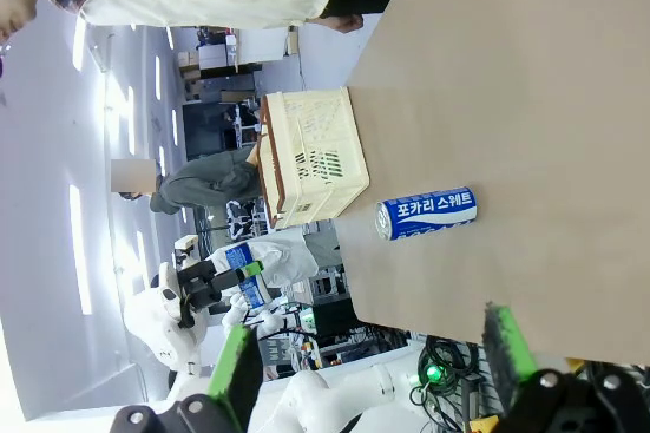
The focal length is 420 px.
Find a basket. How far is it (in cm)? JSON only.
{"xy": [313, 169], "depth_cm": 91.6}
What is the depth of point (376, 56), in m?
0.799
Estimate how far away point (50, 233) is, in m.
2.320
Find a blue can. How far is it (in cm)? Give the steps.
Pixel: (409, 216)
Edge pixels: (375, 223), (476, 201)
Size in the image = √((476 - 375)² + (223 - 201)²) = 103 px
Actual size ≈ 13.9 cm
Depth = focal length × actual size / size in the image = 420 × 13.9 / 103 = 56.7 cm
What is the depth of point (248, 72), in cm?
569.6
